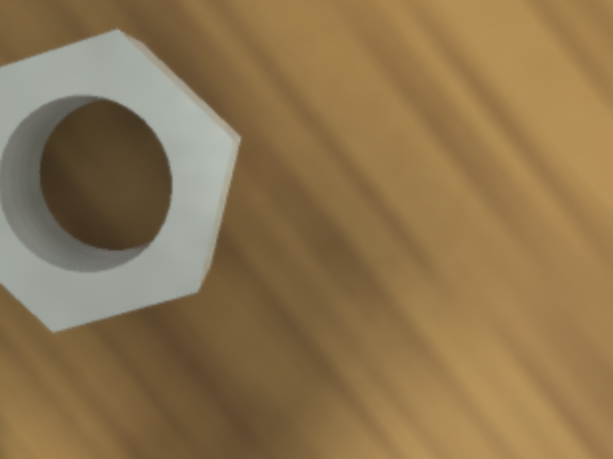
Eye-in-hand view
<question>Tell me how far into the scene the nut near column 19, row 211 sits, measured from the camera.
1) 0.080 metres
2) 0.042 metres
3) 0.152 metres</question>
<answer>1</answer>
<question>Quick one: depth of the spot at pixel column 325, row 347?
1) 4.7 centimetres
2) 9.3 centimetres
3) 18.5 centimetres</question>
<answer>2</answer>
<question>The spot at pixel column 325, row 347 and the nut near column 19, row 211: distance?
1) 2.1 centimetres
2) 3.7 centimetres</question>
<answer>2</answer>
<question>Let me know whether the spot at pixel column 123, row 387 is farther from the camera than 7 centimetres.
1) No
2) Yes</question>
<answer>2</answer>
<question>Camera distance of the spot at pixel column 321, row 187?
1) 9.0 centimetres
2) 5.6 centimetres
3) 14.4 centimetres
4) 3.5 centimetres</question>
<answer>1</answer>
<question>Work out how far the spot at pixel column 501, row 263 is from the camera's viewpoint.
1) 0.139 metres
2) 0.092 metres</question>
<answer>2</answer>
